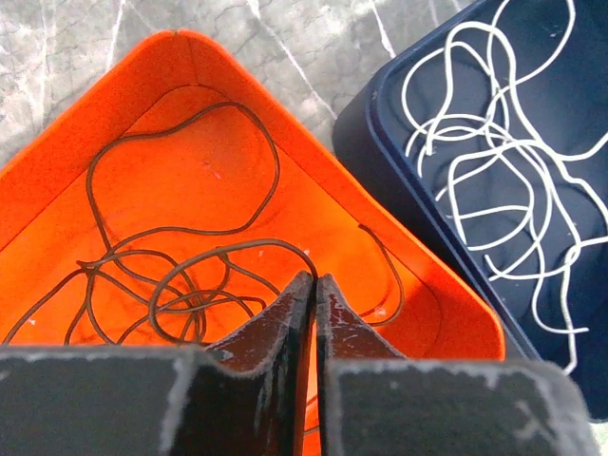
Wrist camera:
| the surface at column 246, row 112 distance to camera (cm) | 19.3 |
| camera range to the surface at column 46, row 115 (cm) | 18.8 |
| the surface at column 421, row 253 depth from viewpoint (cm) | 16.0 |
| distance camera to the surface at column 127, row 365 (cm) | 3.4 |
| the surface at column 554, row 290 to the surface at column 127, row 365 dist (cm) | 25.2 |
